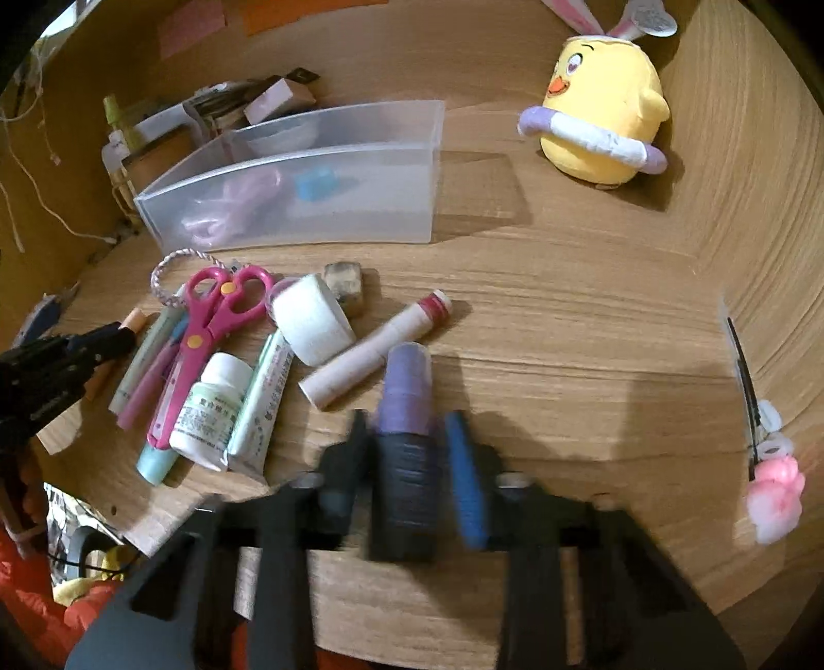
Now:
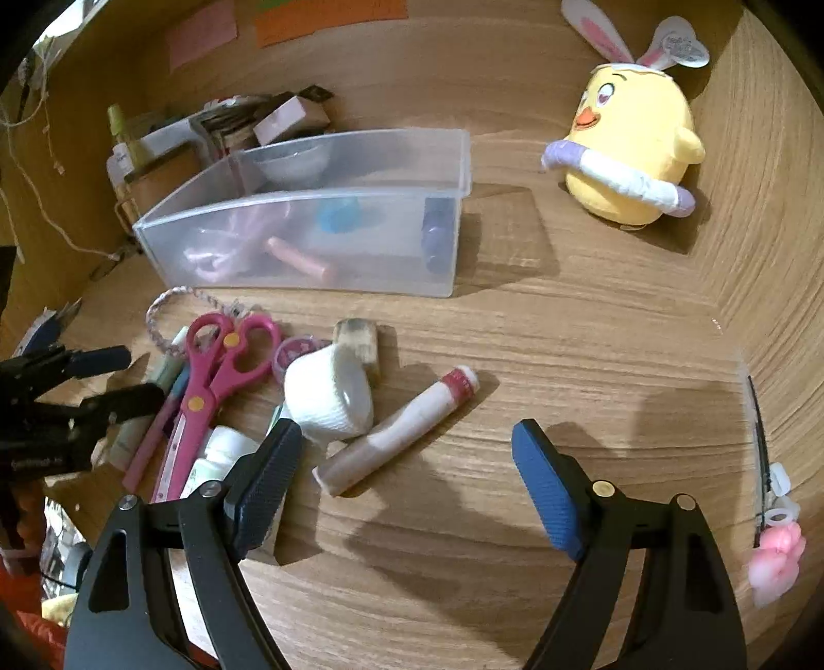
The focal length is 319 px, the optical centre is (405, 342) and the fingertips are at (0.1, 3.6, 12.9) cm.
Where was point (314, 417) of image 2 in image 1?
[302, 336]
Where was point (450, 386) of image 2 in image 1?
[426, 307]
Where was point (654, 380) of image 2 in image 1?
[629, 313]
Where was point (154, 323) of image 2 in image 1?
[157, 281]
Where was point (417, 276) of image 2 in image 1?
[399, 226]
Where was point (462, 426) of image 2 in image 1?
[440, 347]
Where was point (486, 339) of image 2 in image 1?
[462, 276]
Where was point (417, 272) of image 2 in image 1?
[399, 222]
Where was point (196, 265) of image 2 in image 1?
[193, 232]
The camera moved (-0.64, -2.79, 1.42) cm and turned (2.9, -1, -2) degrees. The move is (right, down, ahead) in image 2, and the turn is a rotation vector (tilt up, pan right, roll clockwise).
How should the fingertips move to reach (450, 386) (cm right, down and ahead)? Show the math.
In image 1: (426, 307)
Lens distortion: small
Corrected for the turn = (426, 307) rotated by (-2.9, 1, 2) degrees = (432, 324)
Shift in y = 324 - 386 = -62 px
Pixels from centre = 324 - 342 = -18 px
Depth = (focal length * move down - pixels from centre * move ahead) / shift = (319 * (-2.79) - (-18) * 1.42) / (-62) = (-890.01 - (-25.56)) / (-62) = -864.45 / (-62) = 13.9 cm
Right of the camera = (x - centre x) * depth / focal length = (450 - 405) * 13.9 / 319 = 2.0 cm
Down from the camera = (y - centre y) * depth / focal length = (386 - 342) * 13.9 / 319 = 1.9 cm
From the fingertips = (right, down, depth) - fingertips = (2.0, 1.9, 13.9) - (0.1, 3.6, 12.9) = (1.9, -1.7, 1.0) cm
Would the fingertips close on that exact spot? maybe
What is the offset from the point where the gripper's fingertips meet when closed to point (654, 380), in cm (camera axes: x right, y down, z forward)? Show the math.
In image 1: (629, 313)
Lens distortion: too large to triangulate
Estimated depth: about 14.4 cm
Right of the camera: about 14.6 cm
Down from the camera: about 2.2 cm
From the fingertips = (right, down, depth) - fingertips = (14.6, 2.2, 14.4) - (0.1, 3.6, 12.9) = (14.5, -1.4, 1.5) cm
Would the fingertips close on that exact spot? no
